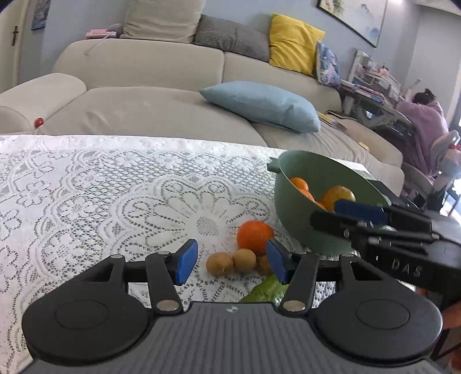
Suppose someone pokes the sage-green plastic bowl located at (322, 173) so it slides left in the picture; does it go away from the centre or toward the centre of the frame? Toward the centre
Which way, right or left, is the correct direction to pan the camera to centre the sage-green plastic bowl located at (322, 173)? Right
